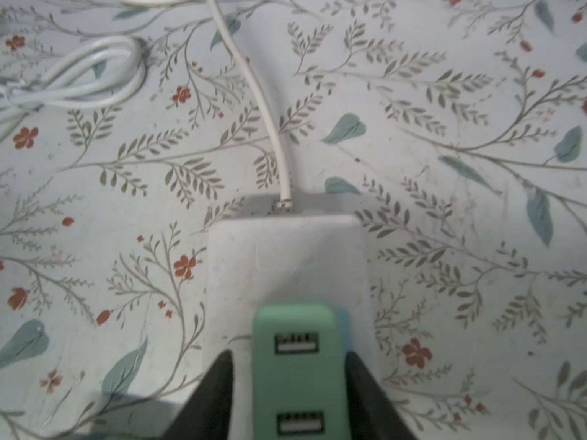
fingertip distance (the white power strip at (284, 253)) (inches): 1.8
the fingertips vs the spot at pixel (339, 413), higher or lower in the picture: higher
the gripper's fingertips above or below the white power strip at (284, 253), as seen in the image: below
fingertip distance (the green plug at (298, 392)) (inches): 1.0
